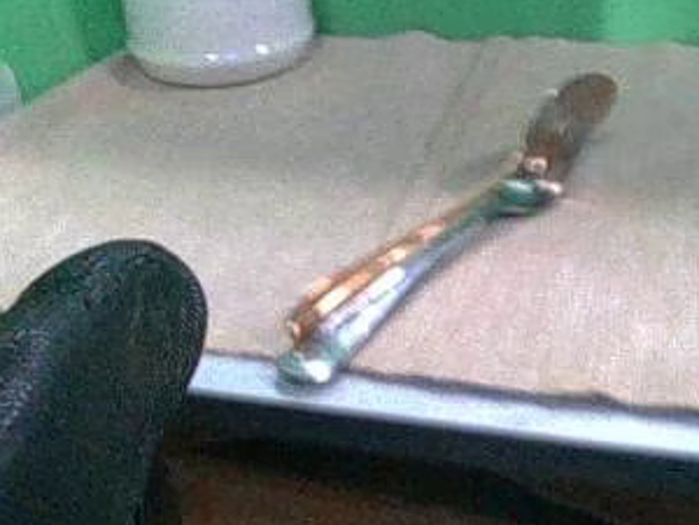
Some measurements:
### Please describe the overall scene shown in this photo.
A shiny metallic utensil with a rounded, darker end lies diagonally on a brownish, paper-like covering over a flat surface with a pale front edge. The base of a whitish, glossy container stands towards the back, in front of a bright green background. A dark, rounded gripper finger extends into view at the lower left.

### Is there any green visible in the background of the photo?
Yes, there is bright green in the background.

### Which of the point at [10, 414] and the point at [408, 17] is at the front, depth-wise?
point at [10, 414]

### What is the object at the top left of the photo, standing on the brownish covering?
It is a whitish, glossy container with a rounded base, of which only the lower part is visible.

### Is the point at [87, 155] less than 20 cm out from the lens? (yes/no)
No

